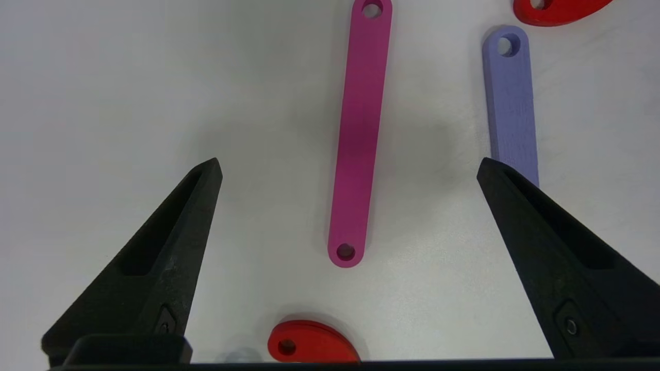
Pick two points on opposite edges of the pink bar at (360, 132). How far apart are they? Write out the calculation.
True size ≈ 1.7 cm
Opposite edges: (340, 130), (377, 135)
Apparent size = sqrt((377 - 340)^2 + (135 - 130)^2) = 37 px
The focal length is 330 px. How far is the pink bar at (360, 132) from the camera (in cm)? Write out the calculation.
Depth = focal length * true size / apparent size = 330 * 1.7 / 37 = 15.2 cm
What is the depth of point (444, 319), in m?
0.17
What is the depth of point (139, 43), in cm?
15.9
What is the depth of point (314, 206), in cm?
16.8
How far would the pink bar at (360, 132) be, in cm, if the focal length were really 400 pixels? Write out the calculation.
Depth = focal length * true size / apparent size = 400 * 1.7 / 37 = 18.4 cm
